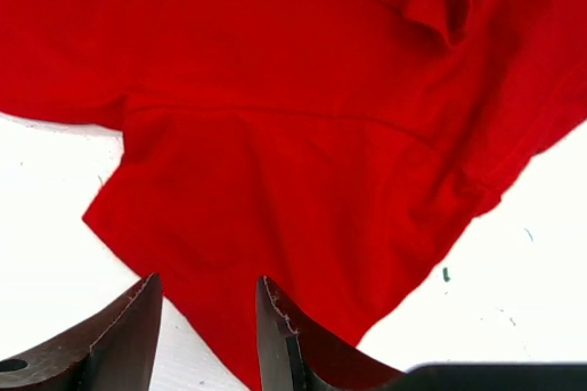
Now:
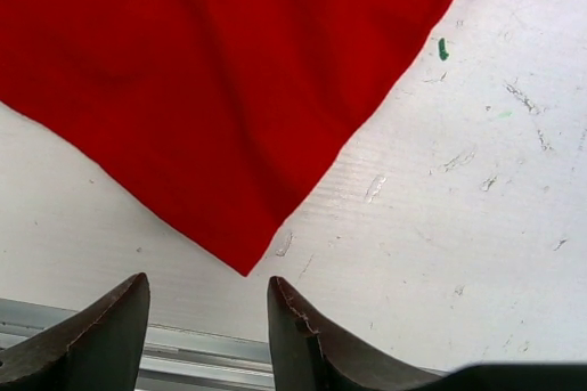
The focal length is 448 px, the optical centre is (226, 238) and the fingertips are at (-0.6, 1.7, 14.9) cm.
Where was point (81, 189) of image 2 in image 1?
[168, 331]
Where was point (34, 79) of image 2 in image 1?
[155, 257]
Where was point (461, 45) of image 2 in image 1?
[459, 274]
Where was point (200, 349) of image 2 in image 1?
out of view
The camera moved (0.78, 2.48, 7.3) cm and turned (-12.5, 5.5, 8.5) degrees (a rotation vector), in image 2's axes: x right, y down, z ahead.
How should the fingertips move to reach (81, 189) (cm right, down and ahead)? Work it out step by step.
In image 1: (168, 331)
Lens distortion: small
With the camera's turn undone = (168, 331) rotated by (12.5, -5.5, -8.5) degrees = (133, 244)
Parallax in y = 244 - 189 = 55 px
Pixels from centre = 244 - 238 = 6 px
Depth = (focal length * move down - pixels from centre * move ahead) / parallax = (448 * 2.48 - 6 * 7.3) / 55 = (1111.04 - 43.8) / 55 = 1067.24 / 55 = 19.4 cm
Right of the camera = (x - centre x) * depth / focal length = (81 - 226) * 19.4 / 448 = -6.3 cm
Down from the camera = (y - centre y) * depth / focal length = (189 - 238) * 19.4 / 448 = -2.1 cm
From the fingertips = (right, down, depth) - fingertips = (-6.3, -2.1, 19.4) - (-0.6, 1.7, 14.9) = (-5.7, -3.8, 4.5) cm
Between the fingers? no
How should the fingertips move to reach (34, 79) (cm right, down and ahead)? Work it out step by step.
In image 1: (155, 257)
Lens distortion: small
With the camera's turn undone = (155, 257) rotated by (12.5, -5.5, -8.5) degrees = (105, 172)
Parallax in y = 172 - 79 = 93 px
Pixels from centre = 172 - 238 = -66 px
Depth = (focal length * move down - pixels from centre * move ahead) / parallax = (448 * 2.48 - (-66) * 7.3) / 93 = (1111.04 - (-481.8)) / 93 = 1592.84 / 93 = 17.1 cm
Right of the camera = (x - centre x) * depth / focal length = (34 - 226) * 17.1 / 448 = -7.3 cm
Down from the camera = (y - centre y) * depth / focal length = (79 - 238) * 17.1 / 448 = -6.1 cm
From the fingertips = (right, down, depth) - fingertips = (-7.3, -6.1, 17.1) - (-0.6, 1.7, 14.9) = (-6.7, -7.8, 2.2) cm
Between the fingers? no
